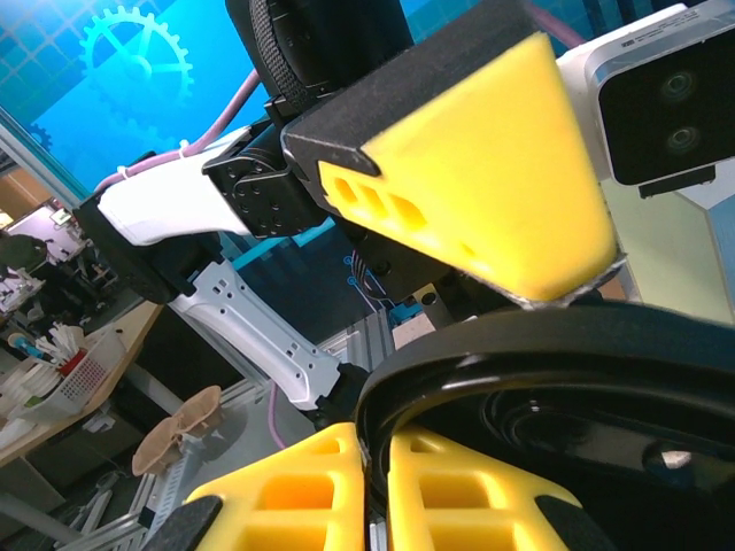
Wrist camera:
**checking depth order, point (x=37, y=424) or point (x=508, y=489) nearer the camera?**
Point (x=508, y=489)

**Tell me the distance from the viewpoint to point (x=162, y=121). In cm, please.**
68.4 centimetres

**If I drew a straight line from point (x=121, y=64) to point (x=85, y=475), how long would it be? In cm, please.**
290.8 centimetres

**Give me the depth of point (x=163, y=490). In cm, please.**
83.2 centimetres

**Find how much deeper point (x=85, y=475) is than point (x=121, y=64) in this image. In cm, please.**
207.4 centimetres

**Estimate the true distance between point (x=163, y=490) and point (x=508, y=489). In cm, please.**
94.0 centimetres

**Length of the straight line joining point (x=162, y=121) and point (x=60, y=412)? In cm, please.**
113.8 centimetres

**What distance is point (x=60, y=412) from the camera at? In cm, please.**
136.9 centimetres

